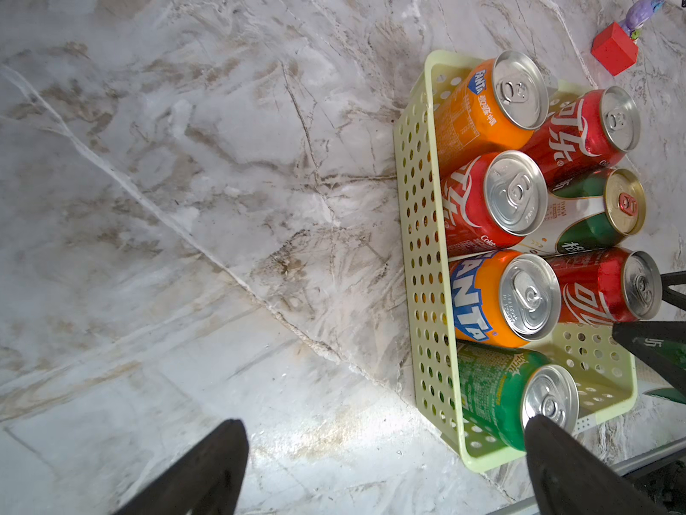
> Would the small red block at (614, 50) need a longer hook than the red can at (585, 138) to pull it in to the camera?
yes
> If the robot collected items in top-down order as shown in the photo, which of the small red block at (614, 50) or the dark green can at (514, 385) would be collected later?
the dark green can
